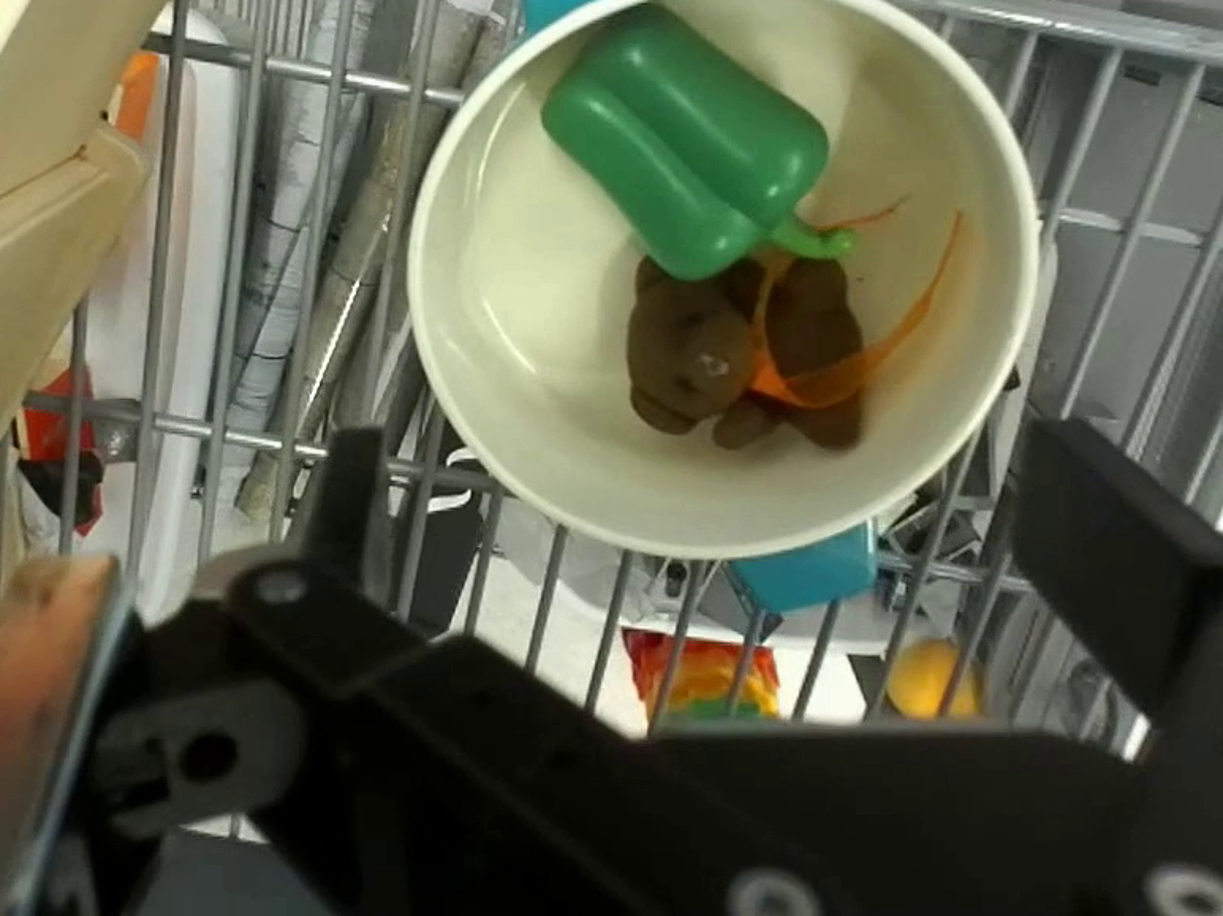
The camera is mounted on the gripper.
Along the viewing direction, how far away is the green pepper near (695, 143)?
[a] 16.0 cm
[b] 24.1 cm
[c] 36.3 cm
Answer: b
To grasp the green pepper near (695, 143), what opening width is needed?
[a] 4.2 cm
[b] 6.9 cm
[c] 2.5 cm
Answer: a
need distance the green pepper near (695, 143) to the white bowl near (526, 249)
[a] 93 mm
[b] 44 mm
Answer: b
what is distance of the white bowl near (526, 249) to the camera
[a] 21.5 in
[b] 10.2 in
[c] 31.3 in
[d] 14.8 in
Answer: b
